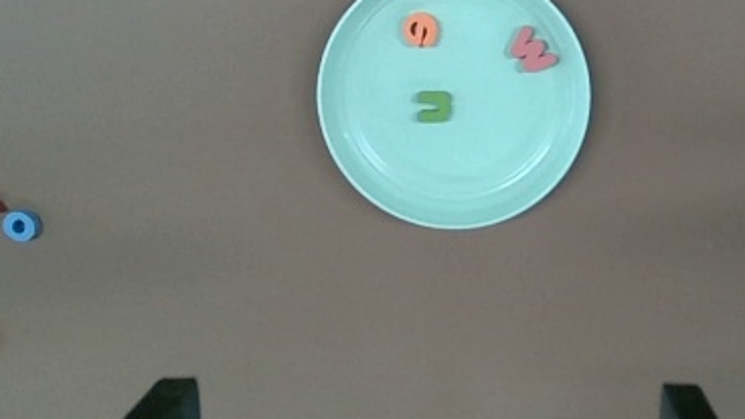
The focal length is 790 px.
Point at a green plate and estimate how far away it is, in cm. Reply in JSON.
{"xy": [513, 187], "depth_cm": 60.1}
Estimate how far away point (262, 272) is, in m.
0.630
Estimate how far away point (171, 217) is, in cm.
62.1
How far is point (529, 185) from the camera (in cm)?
59.6
